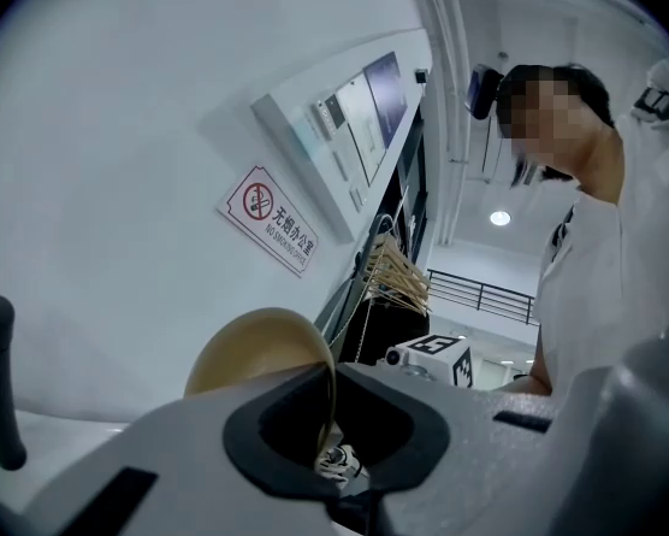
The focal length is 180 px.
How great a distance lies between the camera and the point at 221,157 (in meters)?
0.227

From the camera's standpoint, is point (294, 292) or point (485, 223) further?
point (485, 223)

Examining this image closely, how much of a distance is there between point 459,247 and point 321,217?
6198 mm

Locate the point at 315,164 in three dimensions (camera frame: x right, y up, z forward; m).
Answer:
(-0.036, 0.207, 0.336)

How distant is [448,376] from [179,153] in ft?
1.330

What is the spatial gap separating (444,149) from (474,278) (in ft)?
11.591

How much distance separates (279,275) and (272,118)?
305mm

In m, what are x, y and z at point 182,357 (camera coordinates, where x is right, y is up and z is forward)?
(-0.252, -0.146, 0.227)

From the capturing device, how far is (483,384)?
3987 mm

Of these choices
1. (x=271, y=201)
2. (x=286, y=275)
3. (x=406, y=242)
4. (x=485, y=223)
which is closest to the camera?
(x=271, y=201)

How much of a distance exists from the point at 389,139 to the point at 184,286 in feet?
2.623

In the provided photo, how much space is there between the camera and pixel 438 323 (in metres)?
4.680

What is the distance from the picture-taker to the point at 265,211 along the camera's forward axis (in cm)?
32.1

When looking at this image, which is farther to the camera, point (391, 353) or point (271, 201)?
point (271, 201)

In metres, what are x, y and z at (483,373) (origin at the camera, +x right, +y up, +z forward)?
(4.506, -3.131, 4.102)

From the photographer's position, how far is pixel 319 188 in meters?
0.394

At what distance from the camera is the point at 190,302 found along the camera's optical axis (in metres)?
0.235

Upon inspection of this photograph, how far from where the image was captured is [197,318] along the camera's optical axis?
0.248 m

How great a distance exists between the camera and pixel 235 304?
307 mm

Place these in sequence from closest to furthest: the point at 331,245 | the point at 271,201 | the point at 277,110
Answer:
1. the point at 277,110
2. the point at 271,201
3. the point at 331,245

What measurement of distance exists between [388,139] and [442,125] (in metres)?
3.315

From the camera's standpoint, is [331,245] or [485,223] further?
[485,223]

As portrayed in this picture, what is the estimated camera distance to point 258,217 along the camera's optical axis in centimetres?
31.1
